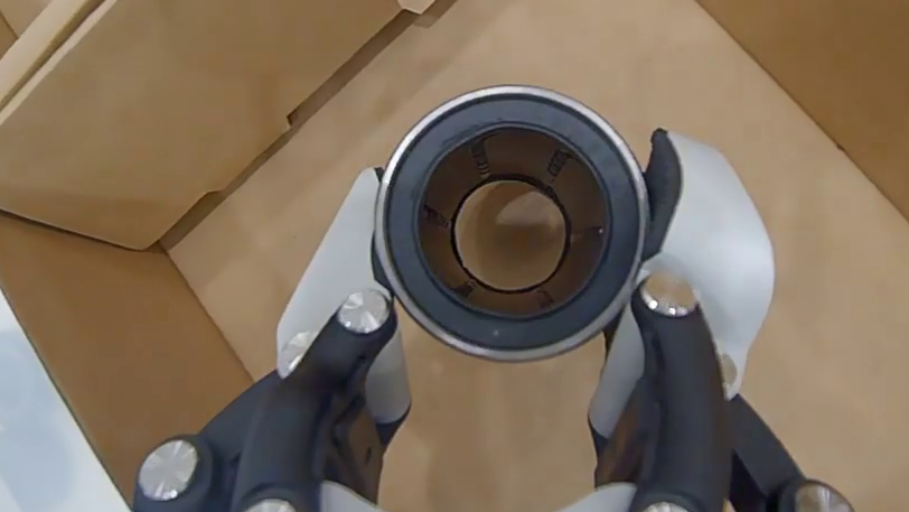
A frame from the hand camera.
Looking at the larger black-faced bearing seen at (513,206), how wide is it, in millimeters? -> 48 millimeters
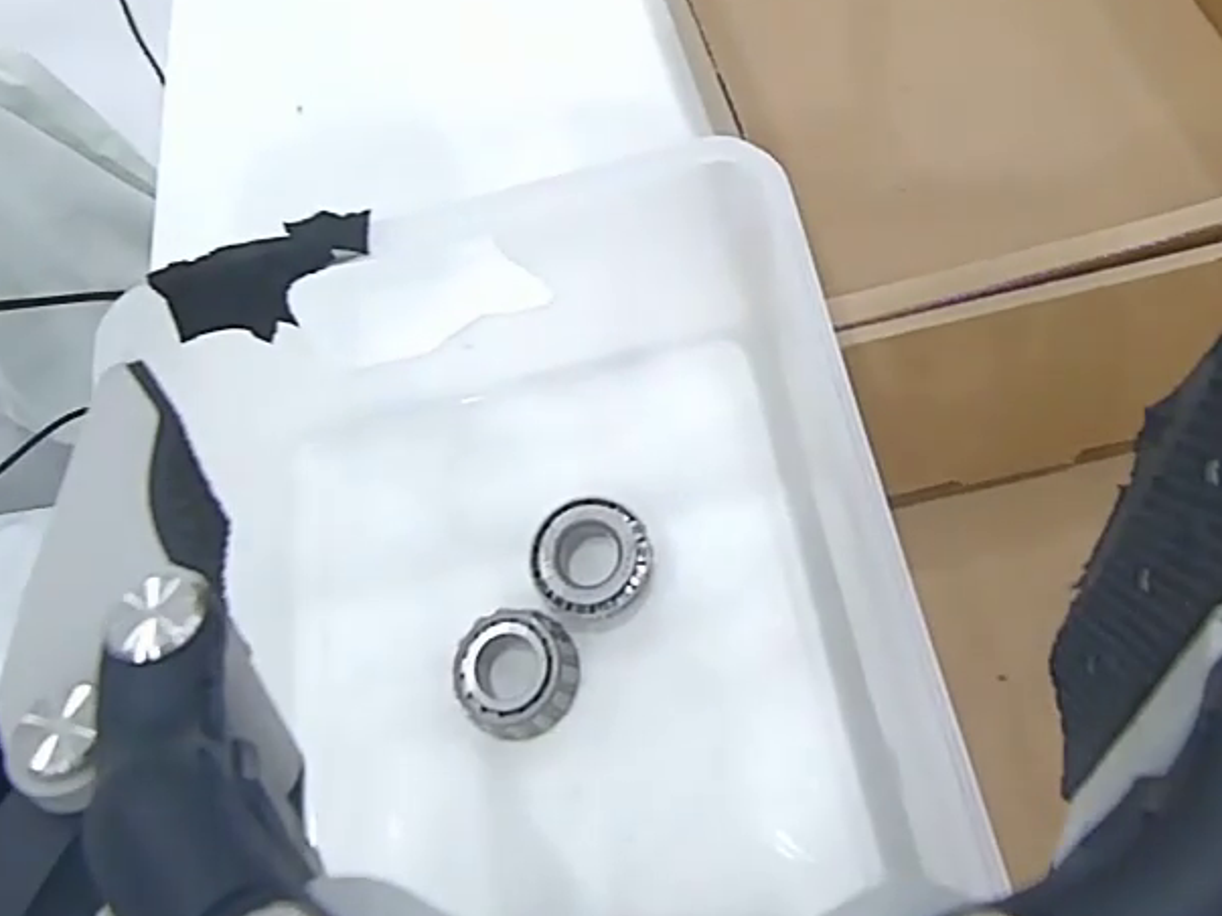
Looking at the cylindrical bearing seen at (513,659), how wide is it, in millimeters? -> 37 millimeters
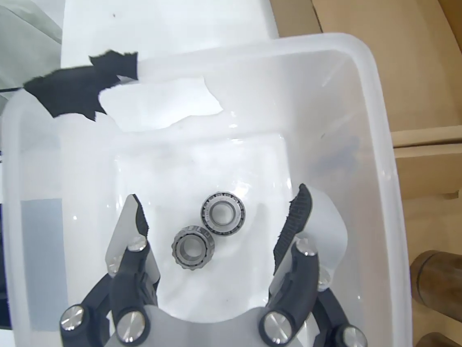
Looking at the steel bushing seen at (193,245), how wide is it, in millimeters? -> 37 millimeters
